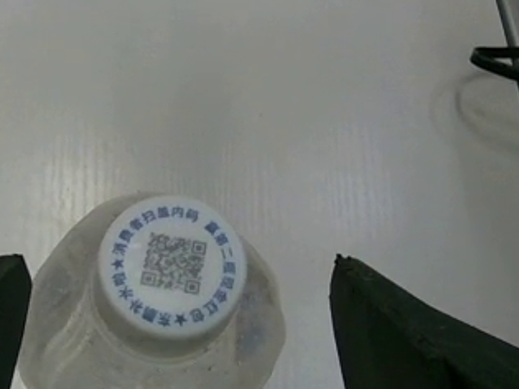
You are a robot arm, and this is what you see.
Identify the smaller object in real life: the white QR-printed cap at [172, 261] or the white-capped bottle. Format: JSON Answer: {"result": "white QR-printed cap"}
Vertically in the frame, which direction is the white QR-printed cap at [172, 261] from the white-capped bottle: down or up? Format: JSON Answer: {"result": "up"}
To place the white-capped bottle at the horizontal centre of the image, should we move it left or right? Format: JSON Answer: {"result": "right"}
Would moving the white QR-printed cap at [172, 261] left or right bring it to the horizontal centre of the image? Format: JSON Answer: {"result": "right"}
